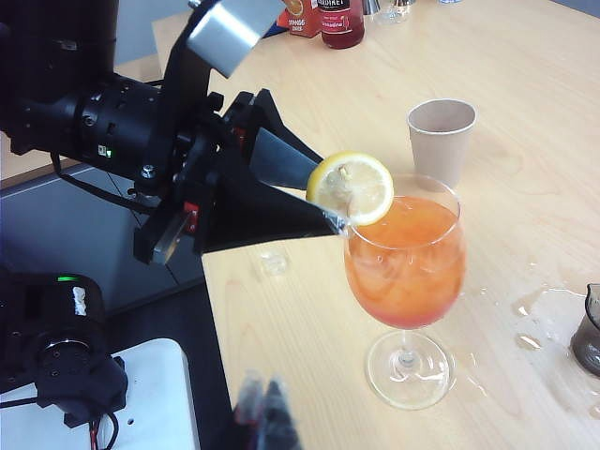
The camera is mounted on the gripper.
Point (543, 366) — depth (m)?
The camera is 0.365 meters from point (543, 366).

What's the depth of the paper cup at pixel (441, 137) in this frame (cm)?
46.8 centimeters, roughly.

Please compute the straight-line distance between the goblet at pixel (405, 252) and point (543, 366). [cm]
It comes to 22.5 centimeters.

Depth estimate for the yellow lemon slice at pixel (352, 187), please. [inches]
9.9 inches.

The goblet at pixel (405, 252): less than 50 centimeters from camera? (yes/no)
yes

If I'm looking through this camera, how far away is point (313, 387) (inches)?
Estimated at 15.3 inches.

